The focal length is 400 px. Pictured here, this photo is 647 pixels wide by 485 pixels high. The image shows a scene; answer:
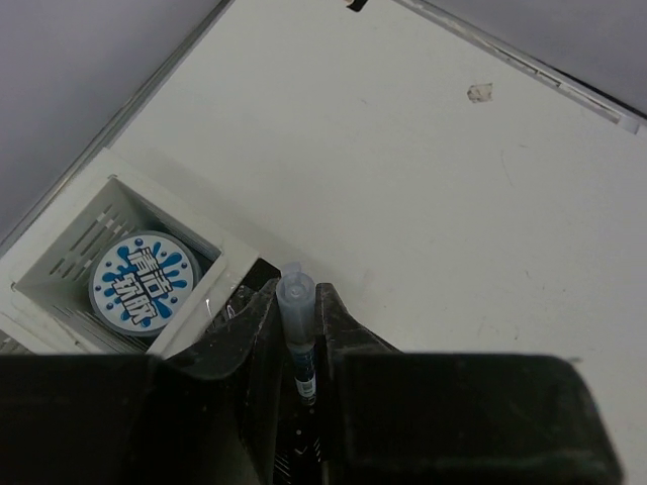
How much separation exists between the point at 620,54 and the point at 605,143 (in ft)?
0.292

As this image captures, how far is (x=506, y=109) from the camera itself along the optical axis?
40.4 centimetres

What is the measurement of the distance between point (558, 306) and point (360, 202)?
0.202 m

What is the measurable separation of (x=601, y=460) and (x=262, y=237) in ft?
1.074

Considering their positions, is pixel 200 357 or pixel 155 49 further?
pixel 155 49

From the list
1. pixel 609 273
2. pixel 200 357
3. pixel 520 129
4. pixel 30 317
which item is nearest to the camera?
pixel 200 357

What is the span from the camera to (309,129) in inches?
14.93

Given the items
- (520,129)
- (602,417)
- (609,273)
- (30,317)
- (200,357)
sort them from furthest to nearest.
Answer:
(520,129) > (609,273) > (602,417) > (30,317) > (200,357)

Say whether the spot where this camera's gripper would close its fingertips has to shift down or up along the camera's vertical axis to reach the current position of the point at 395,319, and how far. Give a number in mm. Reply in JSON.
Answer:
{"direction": "down", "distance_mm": 46}

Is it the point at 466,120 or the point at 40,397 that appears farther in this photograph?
the point at 466,120

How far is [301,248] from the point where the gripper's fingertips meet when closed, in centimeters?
20.1

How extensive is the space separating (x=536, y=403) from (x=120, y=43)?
0.434 m

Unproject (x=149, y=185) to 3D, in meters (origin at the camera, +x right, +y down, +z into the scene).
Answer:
(-0.091, -0.033, 0.216)

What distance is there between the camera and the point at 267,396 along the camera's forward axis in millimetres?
96

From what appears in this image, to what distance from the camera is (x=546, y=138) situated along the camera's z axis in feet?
1.311

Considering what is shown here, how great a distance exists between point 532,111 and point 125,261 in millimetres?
406

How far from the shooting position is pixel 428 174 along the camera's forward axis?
37.8 centimetres

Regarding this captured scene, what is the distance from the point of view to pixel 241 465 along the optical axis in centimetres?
7.4

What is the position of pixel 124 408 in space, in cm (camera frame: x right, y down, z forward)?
(-1.7, 1.4, 3.5)

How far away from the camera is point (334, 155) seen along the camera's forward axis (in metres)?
0.375

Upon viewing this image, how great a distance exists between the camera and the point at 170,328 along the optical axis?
0.198 meters

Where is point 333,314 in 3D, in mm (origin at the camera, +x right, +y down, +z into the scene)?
(5, 18, 107)

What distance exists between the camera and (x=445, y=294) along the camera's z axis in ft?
1.147

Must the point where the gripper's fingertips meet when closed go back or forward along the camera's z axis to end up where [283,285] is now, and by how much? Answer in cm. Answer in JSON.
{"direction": "back", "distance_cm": 2.1}

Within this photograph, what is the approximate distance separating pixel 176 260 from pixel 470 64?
1.190 ft

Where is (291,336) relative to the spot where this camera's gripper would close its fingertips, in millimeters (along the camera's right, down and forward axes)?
(-3, 14, -17)

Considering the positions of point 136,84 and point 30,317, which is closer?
point 30,317
